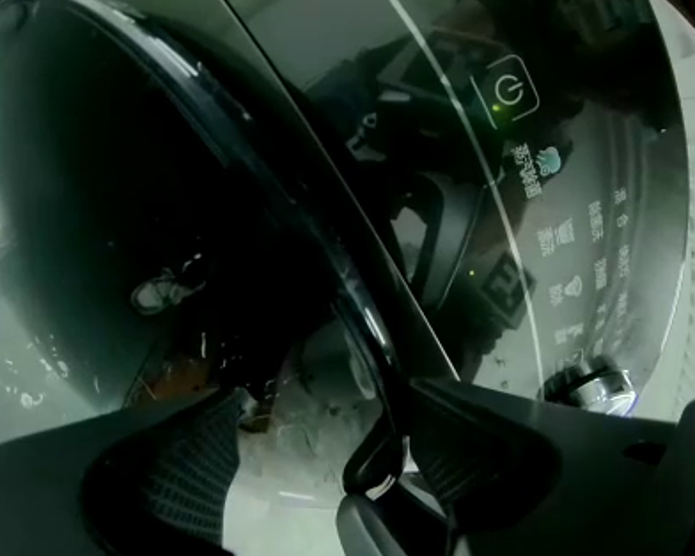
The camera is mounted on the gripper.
The real-world distance between the surface at <392, 209> and the surface at <536, 66> is approximately 7 centimeters.
Measured from the camera, the surface at <522, 305> is 10 centimeters away.
Measured from the camera, the surface at <468, 374> is 14 centimeters away.
The range from the camera to the surface at <486, 77> is 6 centimeters.
The estimated depth of the surface at <520, 169> from the camera is 8 centimeters.
The distance from the camera to the surface at <539, 351> comes out to 12 centimeters.
From the lens, the surface at <536, 66> is about 6 centimeters away.
